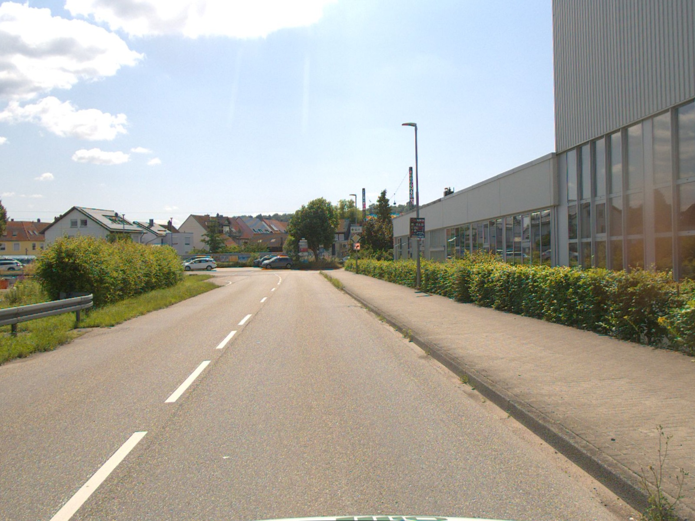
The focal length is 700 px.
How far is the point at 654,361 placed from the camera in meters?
8.51

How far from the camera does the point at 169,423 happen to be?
6.63 m

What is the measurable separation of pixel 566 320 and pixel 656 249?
12.6 feet

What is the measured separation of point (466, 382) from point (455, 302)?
39.1 ft

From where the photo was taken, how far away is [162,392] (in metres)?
8.23

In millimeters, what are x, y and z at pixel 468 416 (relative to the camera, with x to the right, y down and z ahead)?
(1189, 1456, 6874)

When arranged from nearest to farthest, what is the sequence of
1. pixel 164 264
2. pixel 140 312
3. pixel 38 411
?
pixel 38 411 < pixel 140 312 < pixel 164 264

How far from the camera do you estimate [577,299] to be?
12630mm

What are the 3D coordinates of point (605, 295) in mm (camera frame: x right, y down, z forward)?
(4316, 561, 11708)

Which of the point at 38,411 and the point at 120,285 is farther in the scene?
the point at 120,285

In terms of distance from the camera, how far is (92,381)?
30.1ft

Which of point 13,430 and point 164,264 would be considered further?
point 164,264

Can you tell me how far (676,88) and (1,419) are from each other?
44.7 feet

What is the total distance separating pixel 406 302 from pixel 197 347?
10472 mm

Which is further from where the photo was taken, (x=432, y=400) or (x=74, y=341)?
(x=74, y=341)

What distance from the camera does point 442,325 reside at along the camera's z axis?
47.1 ft

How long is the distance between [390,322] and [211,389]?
28.4 feet

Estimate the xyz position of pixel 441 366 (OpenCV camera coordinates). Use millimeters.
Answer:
(1325, 1419, 9810)

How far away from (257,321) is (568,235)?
968 cm

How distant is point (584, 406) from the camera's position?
6408 millimetres

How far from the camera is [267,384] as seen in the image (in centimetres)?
868

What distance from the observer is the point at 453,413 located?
23.1 feet

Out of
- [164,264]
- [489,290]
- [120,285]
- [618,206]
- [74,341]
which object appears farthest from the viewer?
[164,264]
